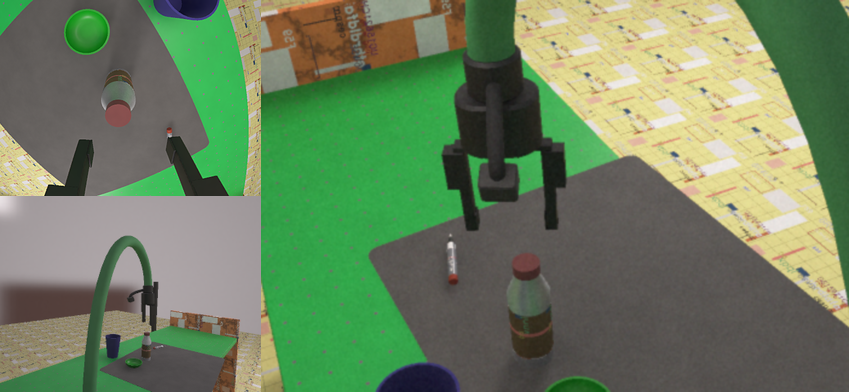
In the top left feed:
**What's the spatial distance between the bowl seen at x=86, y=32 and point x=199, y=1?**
about 199 mm

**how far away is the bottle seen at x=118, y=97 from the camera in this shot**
about 195 mm

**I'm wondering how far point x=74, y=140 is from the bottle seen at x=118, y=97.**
about 231 mm

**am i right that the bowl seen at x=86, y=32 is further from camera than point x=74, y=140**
nope

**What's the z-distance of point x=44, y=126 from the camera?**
about 344 mm

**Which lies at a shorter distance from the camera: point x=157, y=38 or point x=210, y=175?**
point x=157, y=38

